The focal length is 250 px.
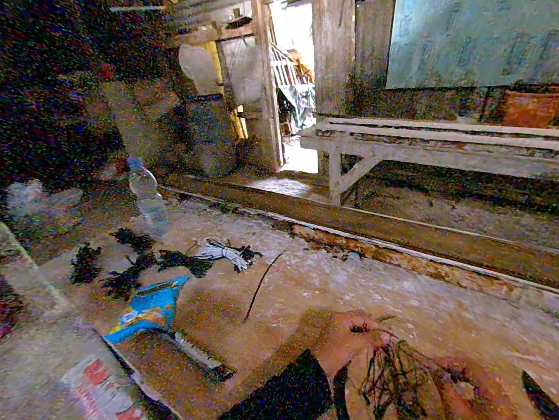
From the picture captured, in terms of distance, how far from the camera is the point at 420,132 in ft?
4.421

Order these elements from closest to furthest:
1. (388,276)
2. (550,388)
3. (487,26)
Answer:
(550,388), (388,276), (487,26)

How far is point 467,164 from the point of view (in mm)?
1137

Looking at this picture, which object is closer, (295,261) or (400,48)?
(295,261)

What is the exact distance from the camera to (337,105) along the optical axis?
2169 mm

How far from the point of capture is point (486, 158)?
1.101 meters

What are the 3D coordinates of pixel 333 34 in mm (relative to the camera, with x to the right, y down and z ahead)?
(425, -1366, 1957)

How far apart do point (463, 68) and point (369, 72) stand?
2.176ft

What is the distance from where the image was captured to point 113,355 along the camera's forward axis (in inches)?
16.59

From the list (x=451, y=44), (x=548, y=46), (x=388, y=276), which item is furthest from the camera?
(x=451, y=44)

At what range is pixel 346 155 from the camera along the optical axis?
1.496m

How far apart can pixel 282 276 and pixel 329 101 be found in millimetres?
1964

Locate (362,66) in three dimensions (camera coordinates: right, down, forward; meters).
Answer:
(0.688, -1.184, 2.084)

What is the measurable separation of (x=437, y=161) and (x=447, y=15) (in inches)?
45.81

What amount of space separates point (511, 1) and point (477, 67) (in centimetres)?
33.4

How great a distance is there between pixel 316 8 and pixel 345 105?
2.653 ft

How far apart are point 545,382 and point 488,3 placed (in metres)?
2.047

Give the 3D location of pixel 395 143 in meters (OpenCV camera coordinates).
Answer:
(0.626, -0.359, 1.356)

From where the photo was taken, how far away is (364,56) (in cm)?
202.5

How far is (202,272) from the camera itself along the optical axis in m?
0.614

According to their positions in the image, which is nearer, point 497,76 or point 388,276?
point 388,276

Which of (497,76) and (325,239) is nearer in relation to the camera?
(325,239)

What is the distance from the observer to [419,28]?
1.781m
